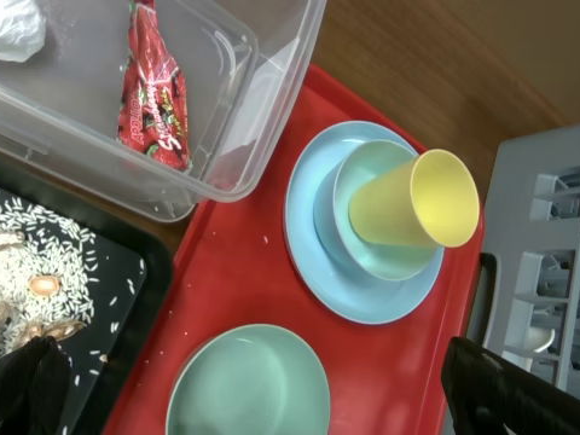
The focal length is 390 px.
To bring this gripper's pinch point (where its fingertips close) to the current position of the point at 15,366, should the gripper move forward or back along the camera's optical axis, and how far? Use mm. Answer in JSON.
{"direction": "back", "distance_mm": 23}

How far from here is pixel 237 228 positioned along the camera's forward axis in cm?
32.2

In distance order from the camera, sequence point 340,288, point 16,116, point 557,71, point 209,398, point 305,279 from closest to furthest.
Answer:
1. point 16,116
2. point 209,398
3. point 305,279
4. point 340,288
5. point 557,71

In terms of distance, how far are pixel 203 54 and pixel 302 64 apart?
120 millimetres

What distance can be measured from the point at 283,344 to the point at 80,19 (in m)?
0.289

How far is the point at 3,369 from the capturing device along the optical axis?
6.9cm

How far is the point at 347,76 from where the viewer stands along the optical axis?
409 mm

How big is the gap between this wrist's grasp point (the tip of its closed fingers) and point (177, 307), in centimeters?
21.1

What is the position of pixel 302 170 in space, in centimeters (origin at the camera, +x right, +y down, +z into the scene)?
(1.0, -4.1, 34.9)

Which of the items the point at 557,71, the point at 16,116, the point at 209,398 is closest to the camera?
the point at 16,116

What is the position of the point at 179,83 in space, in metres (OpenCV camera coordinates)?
(-0.086, -0.104, 0.297)

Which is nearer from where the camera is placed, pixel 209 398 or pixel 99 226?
pixel 99 226

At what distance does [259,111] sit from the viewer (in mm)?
260

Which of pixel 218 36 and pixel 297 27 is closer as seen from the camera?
pixel 297 27

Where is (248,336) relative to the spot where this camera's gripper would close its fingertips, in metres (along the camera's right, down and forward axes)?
(-0.024, 0.059, 0.208)

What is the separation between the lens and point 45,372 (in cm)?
8.2

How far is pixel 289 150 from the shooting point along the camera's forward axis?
35.8 cm

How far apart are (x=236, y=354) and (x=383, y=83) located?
1.039 ft

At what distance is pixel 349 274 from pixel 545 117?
1.375 ft

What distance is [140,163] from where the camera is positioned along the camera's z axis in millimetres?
198

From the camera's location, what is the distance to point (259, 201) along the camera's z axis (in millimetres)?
336

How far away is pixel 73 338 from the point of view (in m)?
0.251

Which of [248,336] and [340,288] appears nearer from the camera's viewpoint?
[248,336]

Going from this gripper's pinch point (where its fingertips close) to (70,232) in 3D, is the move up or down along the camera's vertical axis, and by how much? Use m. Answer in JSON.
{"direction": "up", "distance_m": 0.024}

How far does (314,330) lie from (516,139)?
35.6cm

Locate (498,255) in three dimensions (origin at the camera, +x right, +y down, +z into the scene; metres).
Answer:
(0.224, 0.041, 0.443)

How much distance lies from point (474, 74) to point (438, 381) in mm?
372
